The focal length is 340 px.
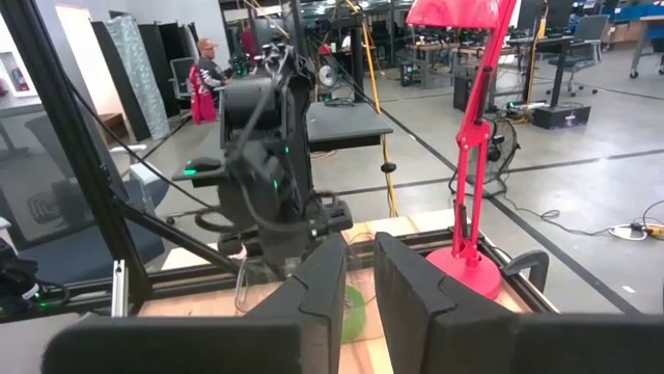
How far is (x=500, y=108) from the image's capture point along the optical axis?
462.1 cm

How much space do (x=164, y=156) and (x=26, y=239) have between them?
3.051 m

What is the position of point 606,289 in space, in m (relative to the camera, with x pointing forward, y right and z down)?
(1.746, 1.459, 0.527)

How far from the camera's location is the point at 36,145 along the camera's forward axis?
5.100 ft

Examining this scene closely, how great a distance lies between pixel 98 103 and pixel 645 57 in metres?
9.241

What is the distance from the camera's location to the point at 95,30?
4376 mm

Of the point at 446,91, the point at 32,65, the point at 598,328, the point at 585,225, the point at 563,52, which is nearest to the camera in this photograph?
the point at 598,328

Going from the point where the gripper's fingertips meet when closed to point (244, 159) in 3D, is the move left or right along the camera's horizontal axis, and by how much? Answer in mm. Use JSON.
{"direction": "left", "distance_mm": 94}

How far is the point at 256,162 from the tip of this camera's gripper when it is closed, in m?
0.252

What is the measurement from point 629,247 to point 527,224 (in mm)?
546

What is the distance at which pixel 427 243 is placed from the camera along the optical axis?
75.6cm

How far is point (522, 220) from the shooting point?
2384mm

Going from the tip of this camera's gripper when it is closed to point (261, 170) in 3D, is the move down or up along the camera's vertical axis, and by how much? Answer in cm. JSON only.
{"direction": "up", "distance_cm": 3.7}

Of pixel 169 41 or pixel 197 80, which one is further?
pixel 169 41

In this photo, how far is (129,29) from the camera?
4518 millimetres

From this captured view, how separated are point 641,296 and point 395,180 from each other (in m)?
1.930

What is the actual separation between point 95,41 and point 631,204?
6130mm

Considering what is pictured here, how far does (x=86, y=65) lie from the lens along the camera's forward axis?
4398 millimetres

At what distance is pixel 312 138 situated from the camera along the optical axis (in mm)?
1162

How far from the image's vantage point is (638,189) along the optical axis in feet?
8.506

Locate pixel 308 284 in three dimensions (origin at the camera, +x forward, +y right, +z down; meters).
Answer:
(0.070, -0.004, 0.020)

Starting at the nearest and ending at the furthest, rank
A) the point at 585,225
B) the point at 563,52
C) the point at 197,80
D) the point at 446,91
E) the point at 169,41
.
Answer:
the point at 585,225 < the point at 563,52 < the point at 197,80 < the point at 169,41 < the point at 446,91

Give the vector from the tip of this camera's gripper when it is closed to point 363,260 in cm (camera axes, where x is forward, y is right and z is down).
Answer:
(61.5, 6.4, 13.5)

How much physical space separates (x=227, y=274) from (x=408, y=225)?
1.464 ft

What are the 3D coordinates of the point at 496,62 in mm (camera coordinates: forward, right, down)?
(488, 245, -185)

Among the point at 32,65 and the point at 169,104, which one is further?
the point at 169,104

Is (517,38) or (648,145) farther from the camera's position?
(517,38)
